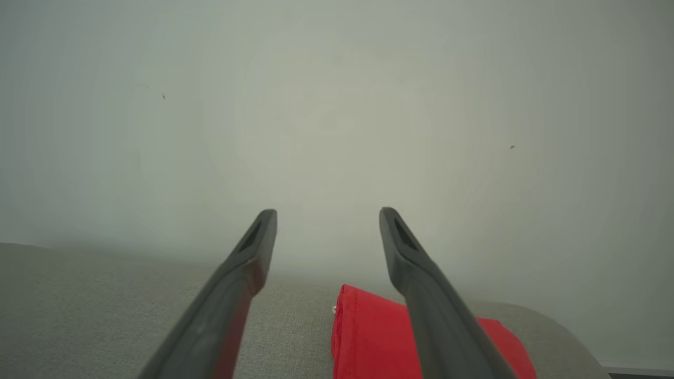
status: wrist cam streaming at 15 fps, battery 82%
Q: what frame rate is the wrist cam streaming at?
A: It's streaming at 15 fps.
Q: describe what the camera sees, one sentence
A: Two dark gripper fingers reach toward a folded red cloth on a grey fabric surface, with a plain pale wall behind.
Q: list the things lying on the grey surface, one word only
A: Cloth
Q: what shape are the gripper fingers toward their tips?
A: They taper to narrow, rounded tips.
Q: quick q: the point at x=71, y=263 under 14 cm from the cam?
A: No
